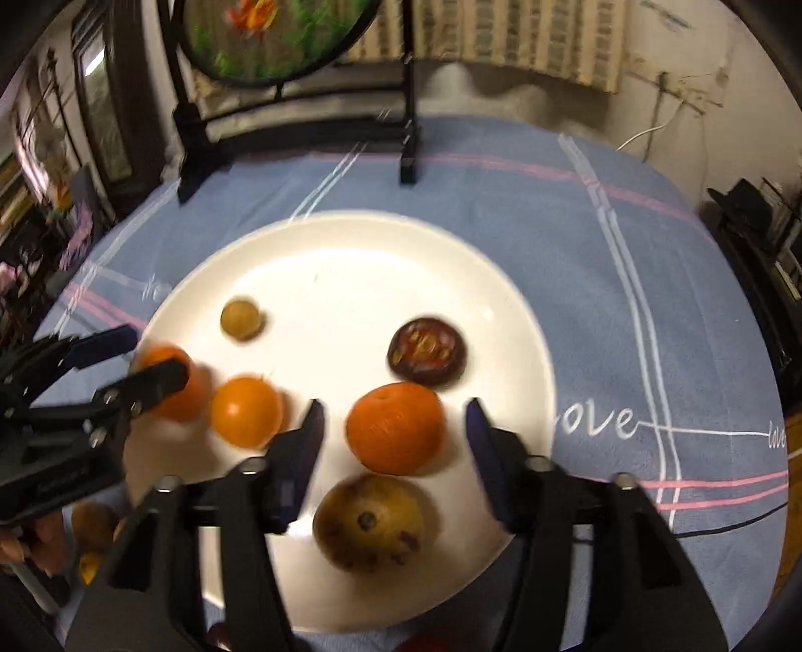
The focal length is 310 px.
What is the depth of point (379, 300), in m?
0.201
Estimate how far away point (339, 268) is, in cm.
21.6
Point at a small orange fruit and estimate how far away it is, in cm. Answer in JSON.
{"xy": [246, 412], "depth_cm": 12.8}
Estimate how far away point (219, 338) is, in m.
0.193
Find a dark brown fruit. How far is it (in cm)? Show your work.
Pixel: (427, 351)
Edge pixels: (391, 340), (466, 362)
Span in the image = √((466 − 391)² + (362 − 340)²) = 78 px
True span ≈ 4.1 cm
Depth = focal length × true span ÷ span in the image = 310 × 4.1 ÷ 78 = 16.3 cm
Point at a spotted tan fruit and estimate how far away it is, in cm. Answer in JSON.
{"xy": [370, 522], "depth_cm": 9.9}
